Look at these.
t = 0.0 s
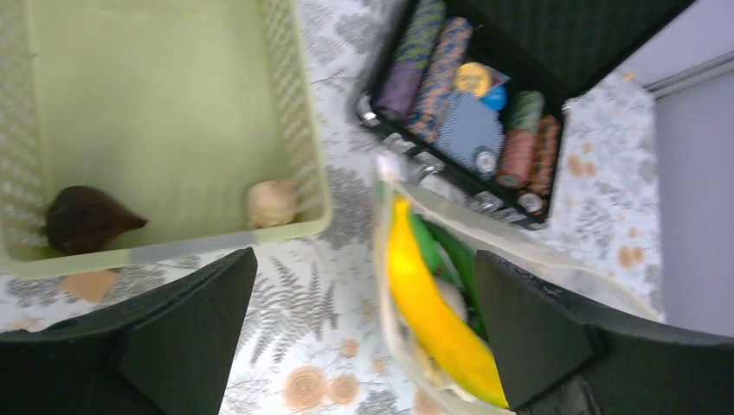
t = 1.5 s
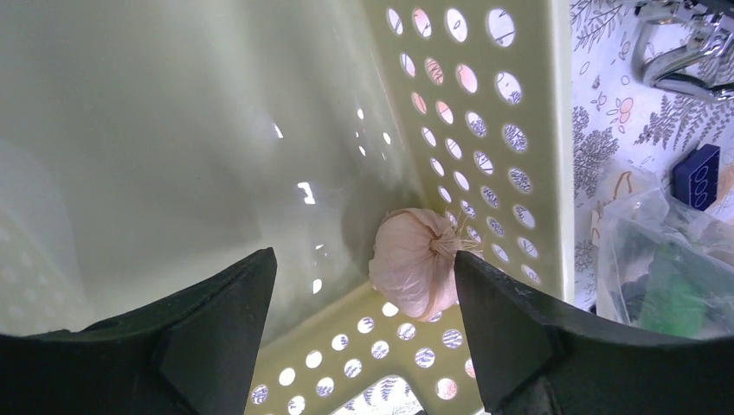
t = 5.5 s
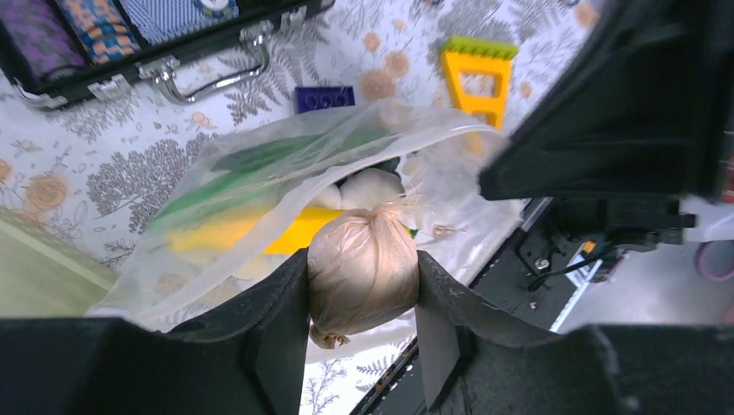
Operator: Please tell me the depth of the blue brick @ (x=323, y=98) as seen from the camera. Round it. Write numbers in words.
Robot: fifteen inches
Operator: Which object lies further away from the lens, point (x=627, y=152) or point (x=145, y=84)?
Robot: point (x=145, y=84)
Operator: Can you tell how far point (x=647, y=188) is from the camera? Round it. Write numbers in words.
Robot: six inches
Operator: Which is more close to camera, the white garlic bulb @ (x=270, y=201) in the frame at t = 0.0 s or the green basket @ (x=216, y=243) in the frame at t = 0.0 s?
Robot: the green basket
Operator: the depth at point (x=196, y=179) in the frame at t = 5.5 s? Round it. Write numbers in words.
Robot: thirteen inches
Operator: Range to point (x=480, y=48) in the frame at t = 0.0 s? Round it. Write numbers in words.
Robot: twenty inches
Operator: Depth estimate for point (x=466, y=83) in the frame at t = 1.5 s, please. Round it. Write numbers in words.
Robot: four inches
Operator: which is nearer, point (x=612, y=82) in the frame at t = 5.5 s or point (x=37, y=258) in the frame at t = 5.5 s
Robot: point (x=612, y=82) in the frame at t = 5.5 s
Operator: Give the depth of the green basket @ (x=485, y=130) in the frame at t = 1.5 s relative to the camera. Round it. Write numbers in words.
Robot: four inches
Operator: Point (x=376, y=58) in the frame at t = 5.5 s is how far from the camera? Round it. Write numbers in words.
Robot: seventeen inches
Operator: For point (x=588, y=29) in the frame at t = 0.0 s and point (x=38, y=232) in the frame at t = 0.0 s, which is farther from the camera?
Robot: point (x=588, y=29) in the frame at t = 0.0 s
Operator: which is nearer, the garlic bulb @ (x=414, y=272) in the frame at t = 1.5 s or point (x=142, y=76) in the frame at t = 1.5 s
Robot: point (x=142, y=76) in the frame at t = 1.5 s
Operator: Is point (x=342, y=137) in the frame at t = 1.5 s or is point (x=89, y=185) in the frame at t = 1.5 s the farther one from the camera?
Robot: point (x=342, y=137) in the frame at t = 1.5 s
